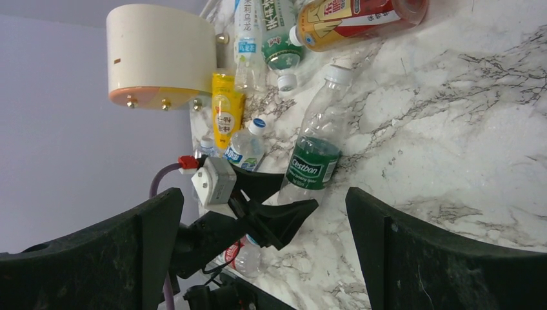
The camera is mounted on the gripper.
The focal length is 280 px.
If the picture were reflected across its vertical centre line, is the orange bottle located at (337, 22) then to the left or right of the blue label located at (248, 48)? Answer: Left.
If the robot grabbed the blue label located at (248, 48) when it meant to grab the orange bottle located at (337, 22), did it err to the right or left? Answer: Left.
